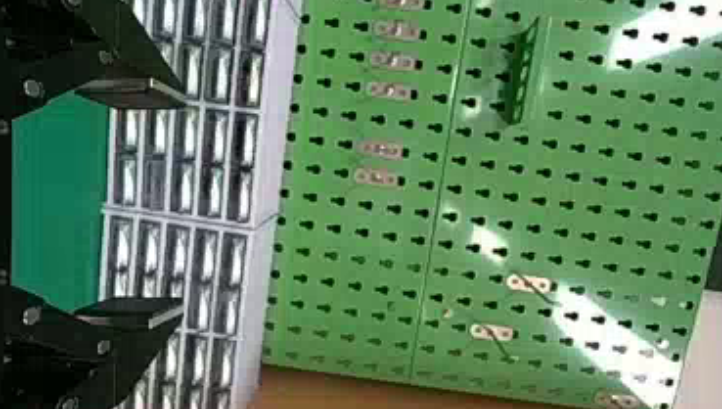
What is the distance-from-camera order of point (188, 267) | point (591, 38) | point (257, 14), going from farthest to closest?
1. point (591, 38)
2. point (188, 267)
3. point (257, 14)

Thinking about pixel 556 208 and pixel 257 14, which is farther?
pixel 556 208

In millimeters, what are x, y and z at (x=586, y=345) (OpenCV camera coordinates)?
(413, 259, 767)

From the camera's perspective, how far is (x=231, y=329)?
2.021 ft

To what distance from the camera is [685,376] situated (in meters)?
0.868

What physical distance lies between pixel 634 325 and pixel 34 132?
0.960 metres

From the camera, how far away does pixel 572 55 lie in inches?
27.91

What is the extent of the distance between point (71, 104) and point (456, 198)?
0.581 metres

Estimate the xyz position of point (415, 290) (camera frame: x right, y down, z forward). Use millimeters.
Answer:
(99, 156, 766)

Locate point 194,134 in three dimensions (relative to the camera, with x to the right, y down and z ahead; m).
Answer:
(-0.231, -0.098, 0.590)

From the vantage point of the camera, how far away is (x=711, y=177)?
716 millimetres

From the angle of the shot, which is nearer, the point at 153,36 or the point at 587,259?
the point at 153,36

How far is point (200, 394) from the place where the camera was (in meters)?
0.628

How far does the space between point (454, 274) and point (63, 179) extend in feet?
1.999

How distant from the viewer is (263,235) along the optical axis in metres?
0.672

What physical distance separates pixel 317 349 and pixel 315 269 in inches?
6.07

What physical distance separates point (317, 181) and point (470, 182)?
0.876 ft

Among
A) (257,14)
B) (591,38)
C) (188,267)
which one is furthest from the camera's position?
(591,38)

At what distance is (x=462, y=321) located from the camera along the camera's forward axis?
0.769 m

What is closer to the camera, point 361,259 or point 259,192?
point 259,192

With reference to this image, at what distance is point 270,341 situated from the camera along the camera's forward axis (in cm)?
79.0

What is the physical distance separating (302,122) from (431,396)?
57.2 cm

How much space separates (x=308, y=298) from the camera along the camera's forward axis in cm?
77.7
